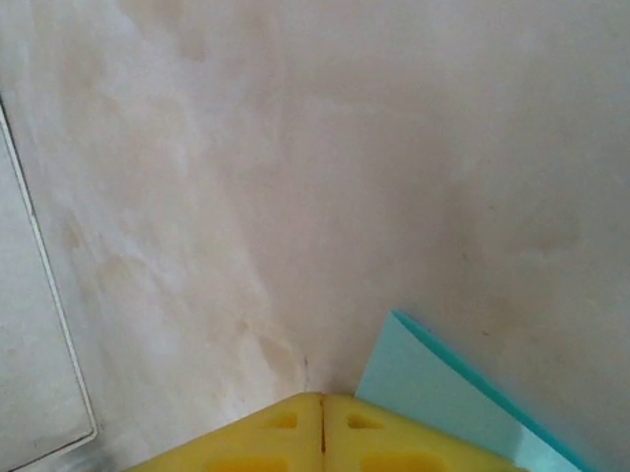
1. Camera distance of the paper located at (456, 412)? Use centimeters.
7.4cm or so.
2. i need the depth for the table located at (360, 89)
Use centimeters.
7.4cm from the camera.
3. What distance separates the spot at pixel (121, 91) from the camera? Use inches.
About 4.9in.
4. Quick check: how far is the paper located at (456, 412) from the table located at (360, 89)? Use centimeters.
Around 4.6cm, point to point.
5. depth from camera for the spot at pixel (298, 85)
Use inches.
Around 3.3in.
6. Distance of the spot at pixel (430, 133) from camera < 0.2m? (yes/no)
Yes.
